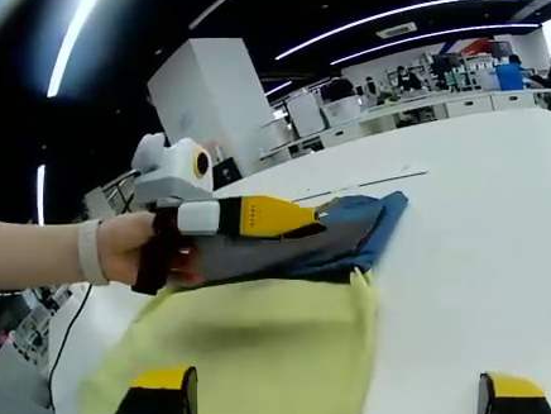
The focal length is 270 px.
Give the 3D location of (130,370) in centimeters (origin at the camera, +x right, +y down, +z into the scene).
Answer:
(-17.5, 16.7, 22.7)

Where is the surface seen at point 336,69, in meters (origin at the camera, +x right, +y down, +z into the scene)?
(1.322, -3.490, 5.918)

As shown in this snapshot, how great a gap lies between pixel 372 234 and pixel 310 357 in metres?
0.13

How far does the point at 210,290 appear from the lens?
1.027ft

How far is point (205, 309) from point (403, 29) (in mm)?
6623

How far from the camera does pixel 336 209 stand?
36.4cm

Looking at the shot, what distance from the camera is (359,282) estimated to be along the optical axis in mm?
187

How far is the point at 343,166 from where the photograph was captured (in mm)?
633

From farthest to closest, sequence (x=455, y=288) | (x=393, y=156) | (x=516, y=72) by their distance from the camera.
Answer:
(x=516, y=72), (x=393, y=156), (x=455, y=288)

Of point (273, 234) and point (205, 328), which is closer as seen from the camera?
point (273, 234)

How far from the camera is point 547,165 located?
8.48 inches

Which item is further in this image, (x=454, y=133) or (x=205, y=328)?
(x=454, y=133)

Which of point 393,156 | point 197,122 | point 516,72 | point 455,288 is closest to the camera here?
point 455,288

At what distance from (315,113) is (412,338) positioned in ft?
8.00

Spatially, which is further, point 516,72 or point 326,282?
point 516,72

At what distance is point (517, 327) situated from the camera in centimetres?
8.9

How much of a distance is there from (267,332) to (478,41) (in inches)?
283.75

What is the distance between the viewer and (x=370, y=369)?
122mm

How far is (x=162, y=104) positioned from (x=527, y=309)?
3694mm

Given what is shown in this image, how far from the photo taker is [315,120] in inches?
93.94

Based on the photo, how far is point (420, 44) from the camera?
188.74 inches

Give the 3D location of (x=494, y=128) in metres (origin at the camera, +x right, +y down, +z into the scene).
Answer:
(0.504, -0.217, 0.463)

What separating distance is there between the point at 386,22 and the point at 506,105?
4.29 meters
